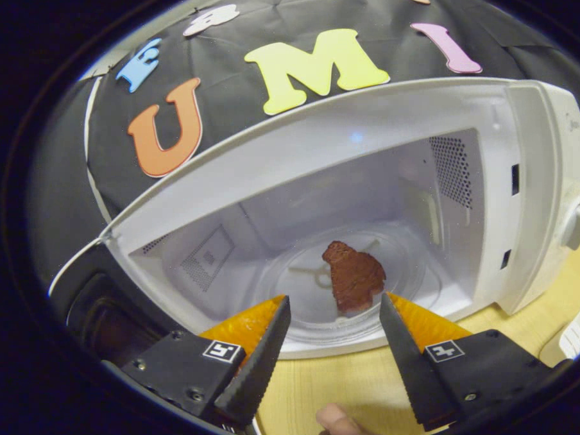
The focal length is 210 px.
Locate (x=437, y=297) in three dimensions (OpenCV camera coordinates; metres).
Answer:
(0.150, 0.098, 0.159)

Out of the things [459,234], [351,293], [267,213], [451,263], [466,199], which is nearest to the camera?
[466,199]

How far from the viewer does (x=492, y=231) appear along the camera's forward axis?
0.093 m

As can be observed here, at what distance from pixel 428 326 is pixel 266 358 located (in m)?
0.083

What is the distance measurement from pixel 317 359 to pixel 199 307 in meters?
0.159

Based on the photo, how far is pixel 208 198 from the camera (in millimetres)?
97

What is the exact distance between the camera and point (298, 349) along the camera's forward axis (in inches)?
7.15

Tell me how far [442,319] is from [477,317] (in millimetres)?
159

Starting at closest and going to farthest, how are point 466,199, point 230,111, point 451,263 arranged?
1. point 466,199
2. point 451,263
3. point 230,111

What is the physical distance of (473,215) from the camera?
0.342 ft

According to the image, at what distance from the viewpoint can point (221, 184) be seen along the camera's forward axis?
9.3 centimetres

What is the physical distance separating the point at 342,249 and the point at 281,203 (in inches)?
5.67

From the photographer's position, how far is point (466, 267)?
130 millimetres

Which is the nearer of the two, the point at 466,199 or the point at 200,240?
the point at 466,199

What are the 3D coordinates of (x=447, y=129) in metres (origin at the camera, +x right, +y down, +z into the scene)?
(0.072, -0.049, 0.067)

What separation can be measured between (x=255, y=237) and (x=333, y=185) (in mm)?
183

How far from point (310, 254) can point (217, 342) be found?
0.280 meters

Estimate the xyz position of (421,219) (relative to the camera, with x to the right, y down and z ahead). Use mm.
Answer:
(163, 3, 219)

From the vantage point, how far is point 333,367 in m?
0.178

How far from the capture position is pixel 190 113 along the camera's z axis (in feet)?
1.509

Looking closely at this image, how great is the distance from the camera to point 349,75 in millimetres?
391

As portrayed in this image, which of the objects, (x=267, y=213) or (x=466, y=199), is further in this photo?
(x=267, y=213)

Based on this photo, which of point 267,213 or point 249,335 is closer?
point 249,335
